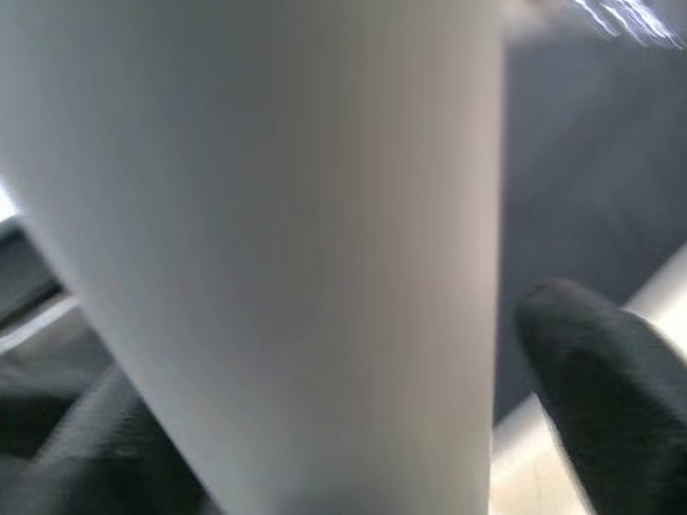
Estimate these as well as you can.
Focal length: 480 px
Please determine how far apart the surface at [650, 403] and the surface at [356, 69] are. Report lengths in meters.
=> Around 0.056 meters.
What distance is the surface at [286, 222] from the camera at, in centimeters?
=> Around 4.5 centimeters.
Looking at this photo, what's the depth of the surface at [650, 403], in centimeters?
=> Around 6.1 centimeters.
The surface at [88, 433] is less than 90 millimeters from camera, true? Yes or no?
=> Yes.
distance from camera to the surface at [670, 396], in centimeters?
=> Around 6.0 centimeters.
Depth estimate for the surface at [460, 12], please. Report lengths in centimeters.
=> Around 4.4 centimeters.
